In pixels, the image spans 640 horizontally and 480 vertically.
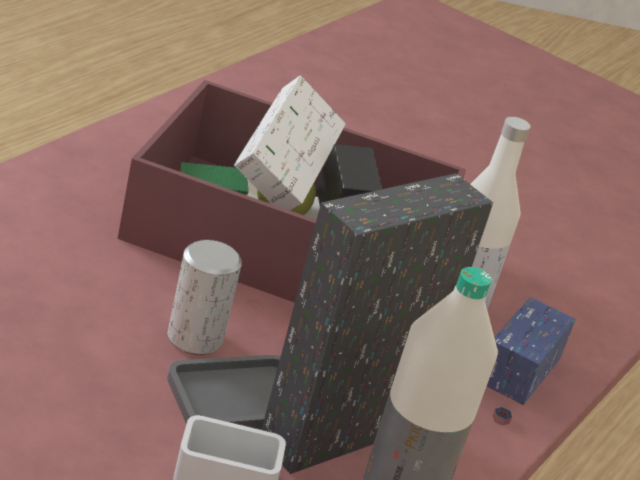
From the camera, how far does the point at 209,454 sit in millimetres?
1548

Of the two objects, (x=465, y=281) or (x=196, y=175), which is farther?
(x=196, y=175)

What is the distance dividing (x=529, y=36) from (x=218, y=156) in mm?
2942

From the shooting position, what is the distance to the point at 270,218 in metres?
1.775

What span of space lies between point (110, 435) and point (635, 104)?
4.444ft

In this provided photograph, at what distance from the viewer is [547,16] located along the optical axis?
5002 mm

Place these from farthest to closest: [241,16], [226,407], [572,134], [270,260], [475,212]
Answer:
[241,16] → [572,134] → [270,260] → [226,407] → [475,212]

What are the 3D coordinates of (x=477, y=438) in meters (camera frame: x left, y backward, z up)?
(-0.181, -1.678, -0.228)

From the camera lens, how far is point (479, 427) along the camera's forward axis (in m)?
1.696

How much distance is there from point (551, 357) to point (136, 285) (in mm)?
513

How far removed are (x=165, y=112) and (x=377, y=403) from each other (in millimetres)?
741

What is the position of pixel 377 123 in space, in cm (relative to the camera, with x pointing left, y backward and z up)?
(-9.0, -228.1, 18.2)

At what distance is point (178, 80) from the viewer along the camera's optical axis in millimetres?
4002

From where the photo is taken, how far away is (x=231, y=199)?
5.834 ft

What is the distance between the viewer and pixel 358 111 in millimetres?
2301

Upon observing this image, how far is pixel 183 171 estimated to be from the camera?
6.108 feet

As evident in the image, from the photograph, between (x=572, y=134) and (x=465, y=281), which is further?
(x=572, y=134)
